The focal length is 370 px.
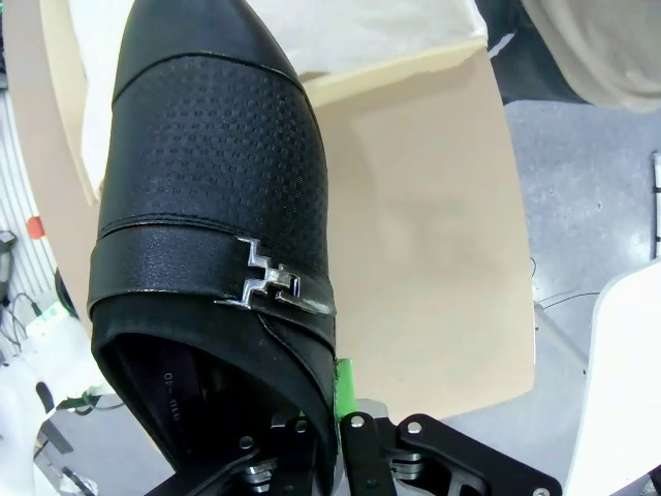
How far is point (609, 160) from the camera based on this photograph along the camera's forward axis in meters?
1.159

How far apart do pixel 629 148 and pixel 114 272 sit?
170.3 centimetres

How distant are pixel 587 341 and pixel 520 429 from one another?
20.91 inches

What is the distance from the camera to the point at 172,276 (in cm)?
8.8

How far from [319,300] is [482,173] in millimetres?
319

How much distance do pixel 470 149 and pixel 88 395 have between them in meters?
0.801

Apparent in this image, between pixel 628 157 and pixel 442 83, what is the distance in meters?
1.378

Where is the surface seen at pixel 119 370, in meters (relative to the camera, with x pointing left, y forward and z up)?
(0.064, 0.097, -0.034)

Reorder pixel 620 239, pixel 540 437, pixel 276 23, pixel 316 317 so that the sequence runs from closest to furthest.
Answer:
pixel 316 317
pixel 276 23
pixel 620 239
pixel 540 437

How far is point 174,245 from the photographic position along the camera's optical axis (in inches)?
3.62

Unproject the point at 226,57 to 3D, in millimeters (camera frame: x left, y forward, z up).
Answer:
(35, 113, 68)

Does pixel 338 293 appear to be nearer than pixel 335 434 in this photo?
No

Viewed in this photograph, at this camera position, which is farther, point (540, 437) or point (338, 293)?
point (540, 437)

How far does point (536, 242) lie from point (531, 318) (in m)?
1.029

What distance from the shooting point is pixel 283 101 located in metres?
0.123

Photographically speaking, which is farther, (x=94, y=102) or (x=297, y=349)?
(x=94, y=102)

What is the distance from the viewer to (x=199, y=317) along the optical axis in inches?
3.39

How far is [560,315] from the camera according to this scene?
4.433 feet

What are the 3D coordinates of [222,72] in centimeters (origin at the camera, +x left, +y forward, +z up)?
(3.6, 11.1, 6.1)

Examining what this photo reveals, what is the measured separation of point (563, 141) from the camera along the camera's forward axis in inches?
45.77

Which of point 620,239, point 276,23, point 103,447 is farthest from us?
point 103,447

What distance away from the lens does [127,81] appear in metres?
0.114

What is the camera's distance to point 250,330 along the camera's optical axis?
0.092m
